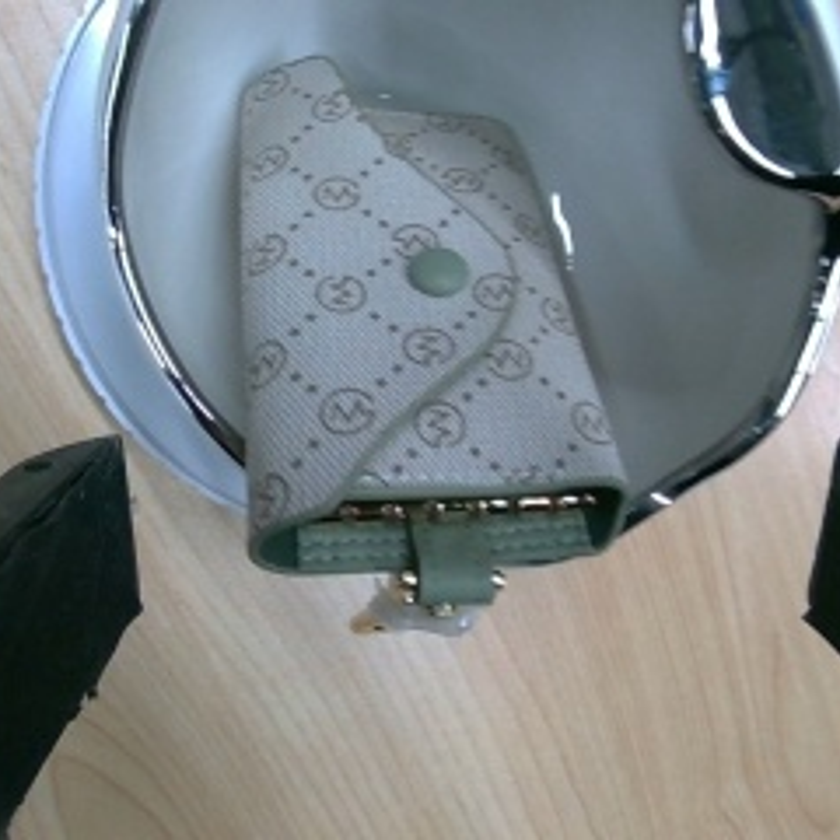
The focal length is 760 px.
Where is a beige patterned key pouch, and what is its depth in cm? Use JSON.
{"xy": [421, 351], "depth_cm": 12.4}
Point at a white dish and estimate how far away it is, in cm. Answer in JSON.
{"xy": [715, 229], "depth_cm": 14.8}
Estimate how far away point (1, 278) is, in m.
0.18
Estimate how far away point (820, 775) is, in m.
0.30
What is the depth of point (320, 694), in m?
0.22
